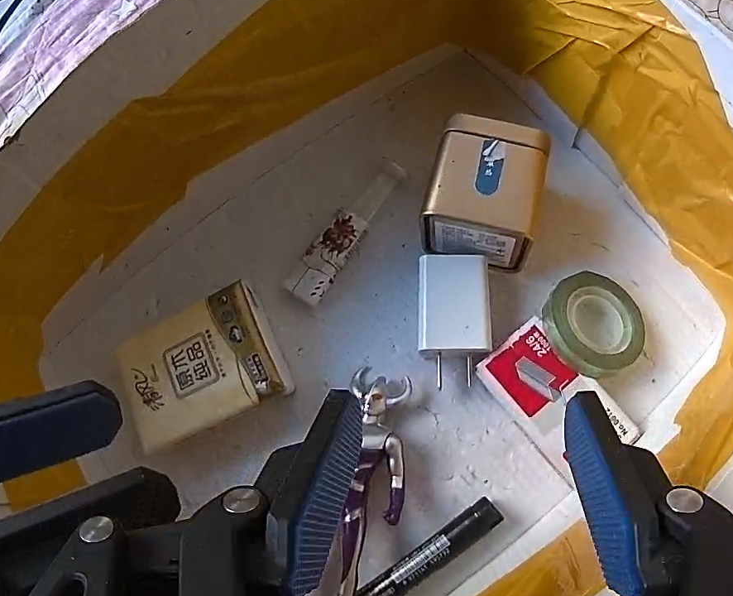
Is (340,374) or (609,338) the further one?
(340,374)

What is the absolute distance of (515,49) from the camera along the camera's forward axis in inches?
8.93

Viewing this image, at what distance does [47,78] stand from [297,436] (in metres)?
0.326

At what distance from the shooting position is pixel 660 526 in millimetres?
67

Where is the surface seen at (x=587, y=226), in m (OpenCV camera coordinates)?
(0.107, -0.035, 0.230)

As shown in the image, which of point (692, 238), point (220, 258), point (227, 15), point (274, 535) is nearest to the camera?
point (274, 535)

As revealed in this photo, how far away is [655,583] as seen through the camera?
5.8 centimetres

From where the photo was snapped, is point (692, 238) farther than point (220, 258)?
No

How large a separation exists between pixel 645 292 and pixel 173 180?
9.03 inches

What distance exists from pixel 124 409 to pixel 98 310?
0.055 m

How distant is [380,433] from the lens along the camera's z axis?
0.205 m

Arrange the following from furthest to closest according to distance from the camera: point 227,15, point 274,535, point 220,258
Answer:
point 220,258 → point 227,15 → point 274,535

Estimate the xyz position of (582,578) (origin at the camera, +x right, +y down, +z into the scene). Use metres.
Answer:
(0.059, 0.085, 0.125)

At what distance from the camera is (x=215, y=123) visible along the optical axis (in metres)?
0.211

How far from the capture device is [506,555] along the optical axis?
19.4 cm

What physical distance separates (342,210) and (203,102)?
83mm

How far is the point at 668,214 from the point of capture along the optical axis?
0.205 m

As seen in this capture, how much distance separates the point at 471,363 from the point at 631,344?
0.233 ft

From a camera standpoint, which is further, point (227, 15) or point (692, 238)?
point (692, 238)

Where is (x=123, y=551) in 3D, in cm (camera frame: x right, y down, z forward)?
(-4.3, 4.2, 7.2)

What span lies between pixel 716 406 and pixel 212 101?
0.767 ft

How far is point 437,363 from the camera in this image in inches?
8.74

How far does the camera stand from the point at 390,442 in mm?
202
